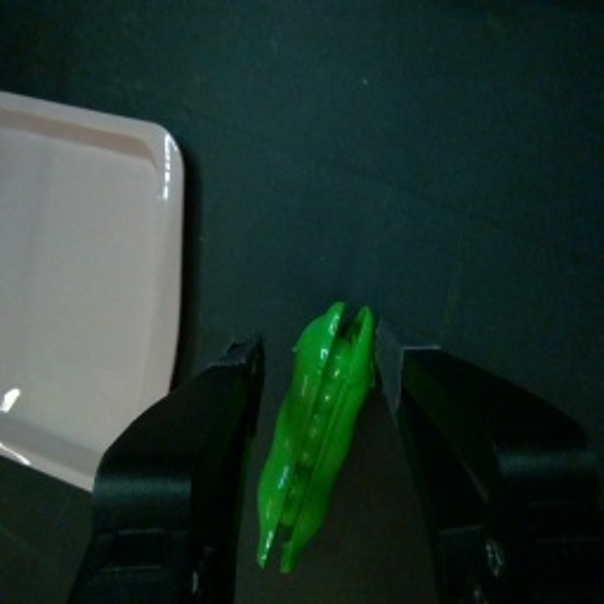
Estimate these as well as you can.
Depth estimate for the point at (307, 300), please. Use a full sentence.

The point at (307, 300) sits 17 cm from the camera.

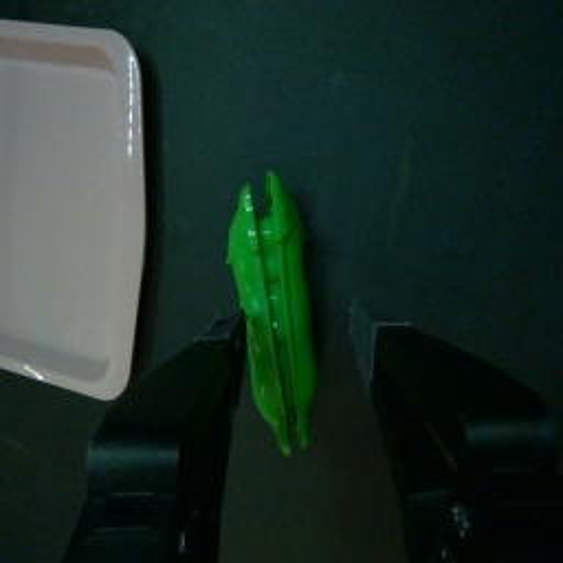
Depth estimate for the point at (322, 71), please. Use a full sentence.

The point at (322, 71) sits 15 cm from the camera.

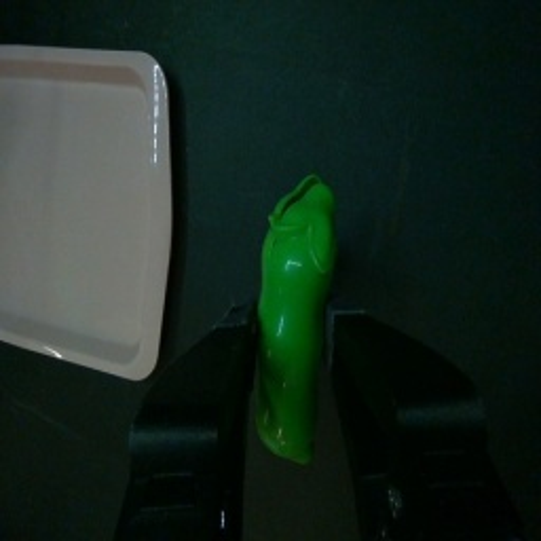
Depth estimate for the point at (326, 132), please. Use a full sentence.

The point at (326, 132) sits 17 cm from the camera.

